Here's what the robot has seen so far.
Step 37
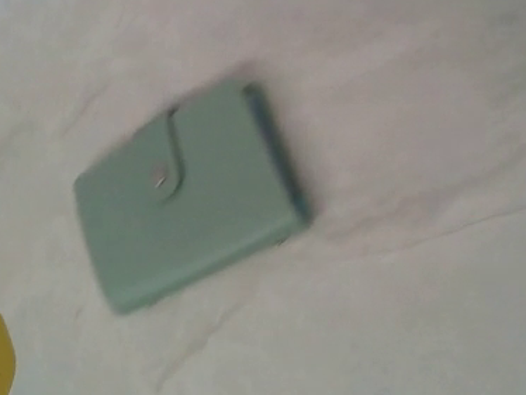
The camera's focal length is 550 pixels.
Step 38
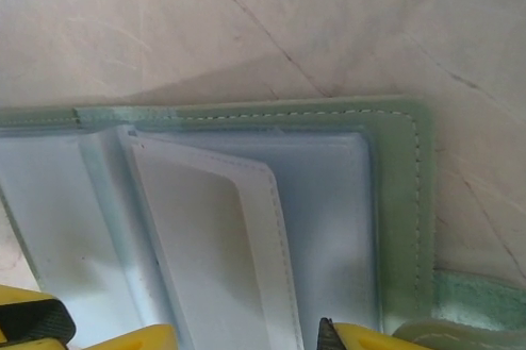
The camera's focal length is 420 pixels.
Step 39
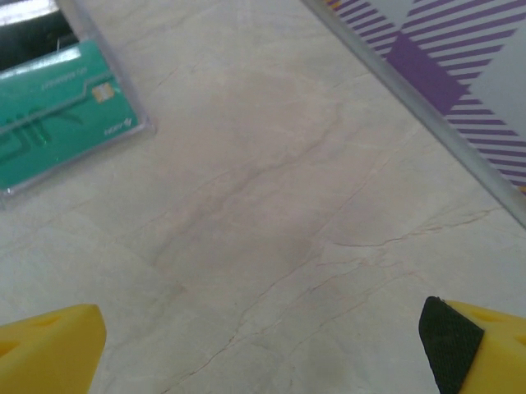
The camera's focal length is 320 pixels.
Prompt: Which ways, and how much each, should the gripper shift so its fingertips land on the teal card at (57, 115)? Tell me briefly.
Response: To get to the teal card at (57, 115): 122 mm left, 33 mm up and 124 mm forward.

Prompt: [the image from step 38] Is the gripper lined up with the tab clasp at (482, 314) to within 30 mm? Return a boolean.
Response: False

